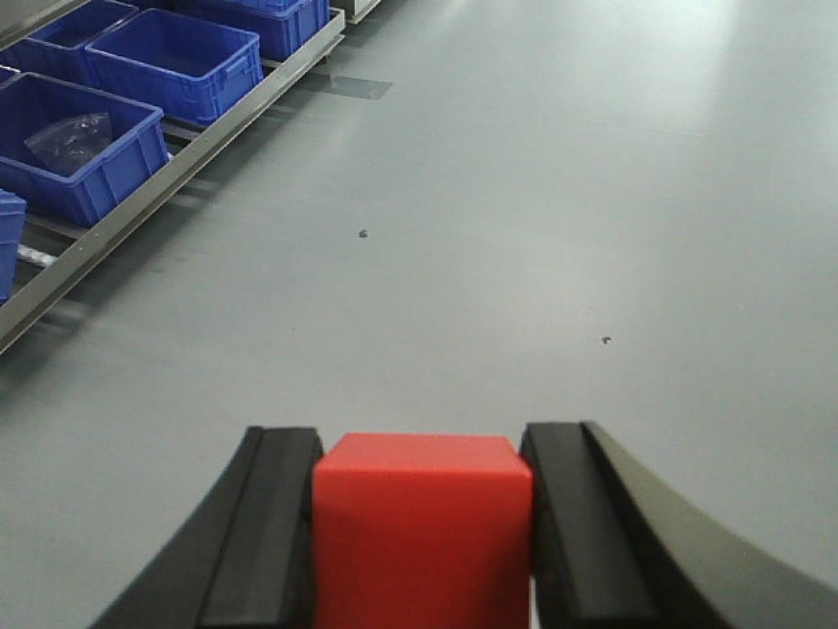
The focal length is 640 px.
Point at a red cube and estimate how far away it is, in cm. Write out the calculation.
Position in the image: (423, 516)
Opposite edges: (313, 531), (529, 531)
Apparent size = 529 - 313 = 216 px
True size ≈ 3.5 cm
Depth = focal length × true size / apparent size = 640 × 3.5 / 216 = 10.4 cm
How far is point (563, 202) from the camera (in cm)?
183.9
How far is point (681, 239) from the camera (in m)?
1.675
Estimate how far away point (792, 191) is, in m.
1.769
